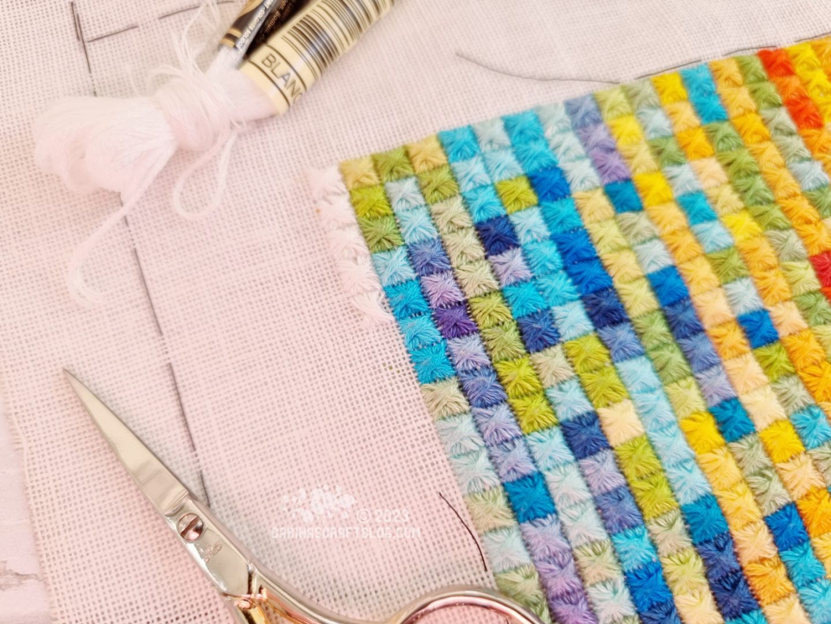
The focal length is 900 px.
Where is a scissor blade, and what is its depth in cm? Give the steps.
Pixel: (133, 453)
Edges: (65, 370), (176, 507)
Size in the image = sqrt((176 - 65)^2 + (507 - 370)^2) = 176 px
Actual size ≈ 3.5 cm
Depth = focal length * actual size / size in the image = 900 * 3.5 / 176 = 17.9 cm
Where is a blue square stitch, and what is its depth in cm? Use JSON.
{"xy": [530, 497], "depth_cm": 18.1}
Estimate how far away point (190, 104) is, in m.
0.194
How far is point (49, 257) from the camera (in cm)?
19.4
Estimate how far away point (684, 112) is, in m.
0.213
